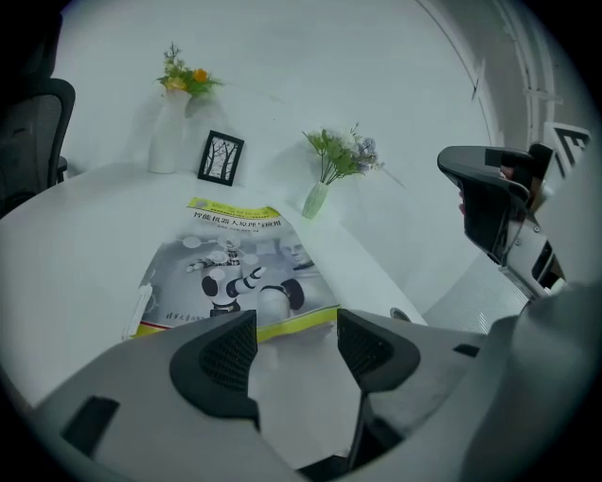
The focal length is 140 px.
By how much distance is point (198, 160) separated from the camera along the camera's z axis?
0.379 metres

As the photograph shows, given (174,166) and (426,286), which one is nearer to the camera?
(174,166)

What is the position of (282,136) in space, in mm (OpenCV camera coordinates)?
(-62, -350, 417)

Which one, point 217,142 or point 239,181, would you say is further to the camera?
point 239,181

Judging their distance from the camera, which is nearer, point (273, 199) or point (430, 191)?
point (273, 199)

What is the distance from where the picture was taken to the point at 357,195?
59.5cm

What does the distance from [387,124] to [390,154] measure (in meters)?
0.133

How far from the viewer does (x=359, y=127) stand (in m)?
0.443

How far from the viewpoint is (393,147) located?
19.89 inches

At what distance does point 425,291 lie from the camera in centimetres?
100.5

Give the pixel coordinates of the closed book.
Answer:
(225, 264)

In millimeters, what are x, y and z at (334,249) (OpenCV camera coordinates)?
(95, 24, 399)

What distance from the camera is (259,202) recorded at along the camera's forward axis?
432 millimetres

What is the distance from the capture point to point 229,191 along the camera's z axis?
397mm

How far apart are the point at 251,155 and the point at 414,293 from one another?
147.6 cm

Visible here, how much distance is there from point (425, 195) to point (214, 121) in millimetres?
1042

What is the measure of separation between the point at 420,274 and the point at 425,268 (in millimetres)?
60

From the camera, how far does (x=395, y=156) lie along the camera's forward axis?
53.0 centimetres
